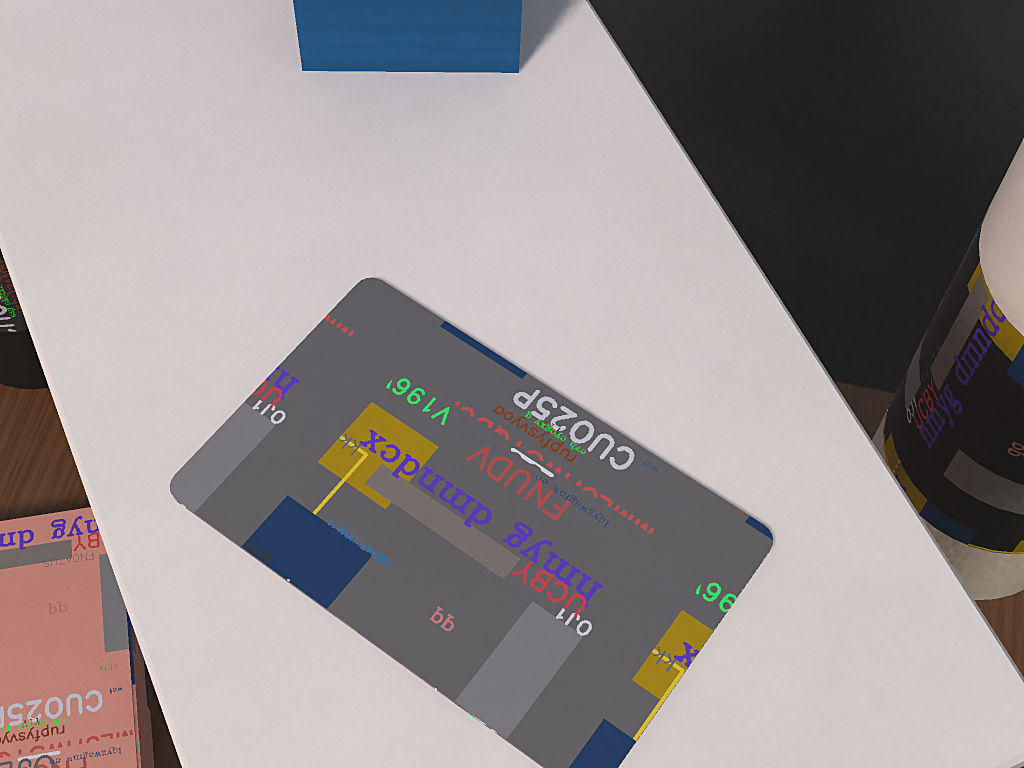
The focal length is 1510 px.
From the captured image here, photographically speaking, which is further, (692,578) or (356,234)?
(356,234)

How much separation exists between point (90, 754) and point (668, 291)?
0.282m

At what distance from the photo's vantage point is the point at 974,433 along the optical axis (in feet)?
1.474

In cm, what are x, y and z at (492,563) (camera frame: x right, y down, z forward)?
(-0.3, 2.9, 24.3)

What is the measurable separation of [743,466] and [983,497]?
0.242 m

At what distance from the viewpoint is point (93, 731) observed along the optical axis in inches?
18.45

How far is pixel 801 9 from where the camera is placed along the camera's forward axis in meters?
0.799

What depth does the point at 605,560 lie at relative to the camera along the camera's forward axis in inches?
9.59

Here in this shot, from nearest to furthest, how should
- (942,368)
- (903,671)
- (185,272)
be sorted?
1. (903,671)
2. (185,272)
3. (942,368)

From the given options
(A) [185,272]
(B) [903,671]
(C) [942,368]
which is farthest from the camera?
(C) [942,368]

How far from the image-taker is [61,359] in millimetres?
260

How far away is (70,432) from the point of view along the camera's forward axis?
253 millimetres

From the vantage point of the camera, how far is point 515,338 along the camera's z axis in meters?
0.265

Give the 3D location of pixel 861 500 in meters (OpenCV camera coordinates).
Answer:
(0.058, 0.019, 0.251)

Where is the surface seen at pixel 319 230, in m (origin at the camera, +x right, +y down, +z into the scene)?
(-0.035, -0.028, 0.275)

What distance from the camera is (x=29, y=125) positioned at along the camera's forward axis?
11.25 inches

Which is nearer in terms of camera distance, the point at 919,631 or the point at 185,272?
the point at 919,631

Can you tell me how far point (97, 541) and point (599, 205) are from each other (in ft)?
0.924

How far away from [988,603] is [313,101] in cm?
34.0

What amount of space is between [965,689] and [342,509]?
0.103m

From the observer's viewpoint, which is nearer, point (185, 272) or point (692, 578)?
point (692, 578)

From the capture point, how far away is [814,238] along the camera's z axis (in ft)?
3.154

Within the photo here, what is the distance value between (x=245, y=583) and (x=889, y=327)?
0.843 metres
